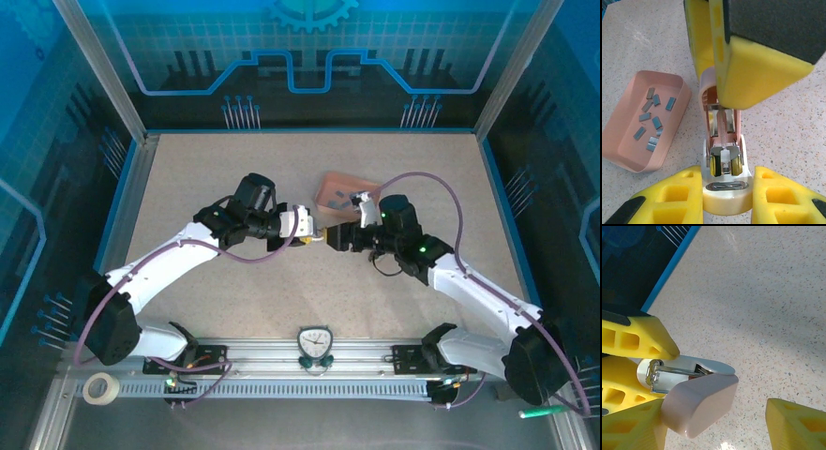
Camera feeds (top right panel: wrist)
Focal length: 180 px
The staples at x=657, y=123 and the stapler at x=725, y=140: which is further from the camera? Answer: staples
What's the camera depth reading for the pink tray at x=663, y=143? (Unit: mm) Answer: 312
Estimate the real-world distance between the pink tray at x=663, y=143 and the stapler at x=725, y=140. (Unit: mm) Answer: 243
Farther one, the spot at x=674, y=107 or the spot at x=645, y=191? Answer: spot at x=674, y=107
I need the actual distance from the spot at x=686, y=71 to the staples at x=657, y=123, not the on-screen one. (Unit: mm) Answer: 125
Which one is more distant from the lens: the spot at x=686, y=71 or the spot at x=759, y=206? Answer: spot at x=686, y=71
